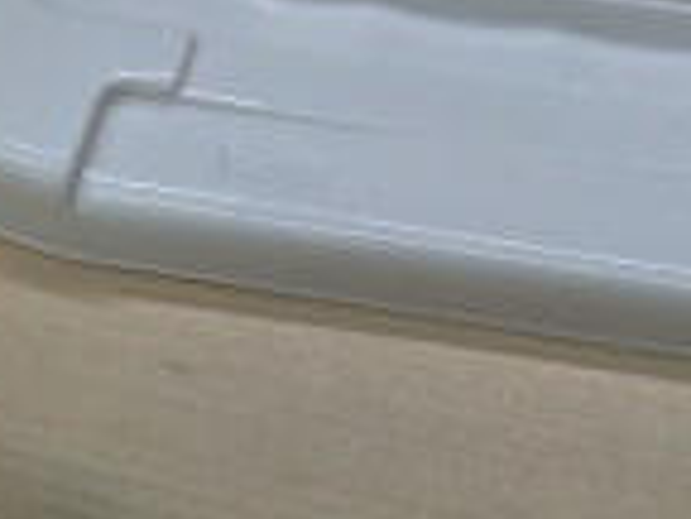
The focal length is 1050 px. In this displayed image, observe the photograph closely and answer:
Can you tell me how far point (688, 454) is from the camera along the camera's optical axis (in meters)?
0.102

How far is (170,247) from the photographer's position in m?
0.110

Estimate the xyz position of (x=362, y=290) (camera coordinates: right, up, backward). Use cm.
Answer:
(0.2, -0.3, -10.9)

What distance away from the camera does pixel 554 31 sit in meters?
0.124

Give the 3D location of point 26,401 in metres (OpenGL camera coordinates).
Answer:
(-0.033, -0.015, -0.107)

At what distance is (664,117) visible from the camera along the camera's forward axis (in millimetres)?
115

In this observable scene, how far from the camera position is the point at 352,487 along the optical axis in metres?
0.101

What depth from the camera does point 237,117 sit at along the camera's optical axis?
0.113m

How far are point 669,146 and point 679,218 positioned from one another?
0.011 m

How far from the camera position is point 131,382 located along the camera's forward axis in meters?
0.108

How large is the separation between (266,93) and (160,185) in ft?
0.052

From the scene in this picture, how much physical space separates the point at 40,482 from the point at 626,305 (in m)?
0.061

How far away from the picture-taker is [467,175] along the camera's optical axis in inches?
4.27

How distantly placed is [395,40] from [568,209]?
3.3 centimetres

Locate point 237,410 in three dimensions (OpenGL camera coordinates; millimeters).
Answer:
(-11, -15, -105)

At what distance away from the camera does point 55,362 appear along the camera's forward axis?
10.9 centimetres

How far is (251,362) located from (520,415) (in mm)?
28
